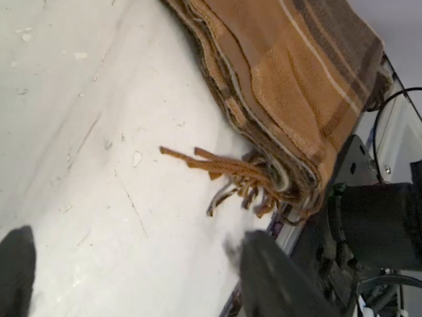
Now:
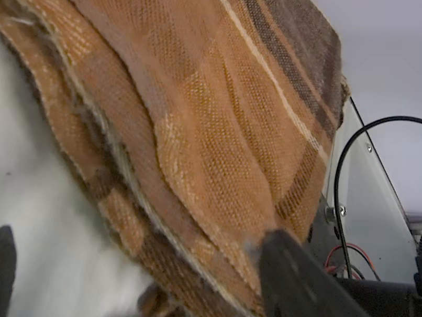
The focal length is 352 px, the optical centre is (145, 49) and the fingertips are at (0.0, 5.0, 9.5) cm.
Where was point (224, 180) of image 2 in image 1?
[287, 105]
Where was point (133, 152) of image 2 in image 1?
[241, 79]
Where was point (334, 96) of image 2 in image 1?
[368, 77]
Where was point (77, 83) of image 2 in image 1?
[217, 46]
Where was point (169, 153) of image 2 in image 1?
[257, 84]
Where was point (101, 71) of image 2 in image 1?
[227, 42]
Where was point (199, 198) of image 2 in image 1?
[273, 109]
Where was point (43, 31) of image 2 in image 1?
[204, 24]
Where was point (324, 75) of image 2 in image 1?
[362, 63]
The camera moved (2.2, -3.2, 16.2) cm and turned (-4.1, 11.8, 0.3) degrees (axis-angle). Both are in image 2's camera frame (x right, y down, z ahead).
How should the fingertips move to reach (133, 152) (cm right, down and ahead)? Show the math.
Match in image 1: (241, 79)
Lens distortion: small
With the camera's turn undone = (241, 79) rotated by (4.1, -11.8, -0.3) degrees = (166, 53)
Disparity in y = 53 - 152 = -99 px
Pixels from centre = 53 - 49 = 4 px
Depth = (focal length * move down - pixels from centre * move ahead) / disparity = (352 * (-3.2) - 4 * 16.2) / (-99) = (-1126.4 - 64.8) / (-99) = -1191.2 / (-99) = 12.0 cm
Right of the camera ~ -0.4 cm
Down from the camera ~ 3.3 cm
Offset = (right, down, depth) - fingertips = (-0.4, 3.3, 12.0) - (0.0, 5.0, 9.5) = (-0.4, -1.7, 2.5) cm
Would closing now pinch that exact spot? no
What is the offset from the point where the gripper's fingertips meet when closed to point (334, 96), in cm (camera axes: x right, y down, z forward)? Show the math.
Match in image 1: (368, 77)
Lens distortion: small
With the camera's turn undone = (368, 77) rotated by (4.1, -11.8, -0.3) degrees = (277, 49)
Disparity in x = 277 - 334 = -57 px
Pixels from centre = 277 - 145 = 132 px
Depth = (focal length * move right - pixels from centre * move ahead) / disparity = (352 * 2.2 - 132 * 16.2) / (-57) = (774.4 - 2138.4) / (-57) = -1364 / (-57) = 23.9 cm
Right of the camera ~ 12.8 cm
Down from the camera ~ 3.0 cm
Offset = (right, down, depth) - fingertips = (12.8, 3.0, 23.9) - (0.0, 5.0, 9.5) = (12.8, -2.0, 14.4) cm
Would closing now pinch that exact spot? no
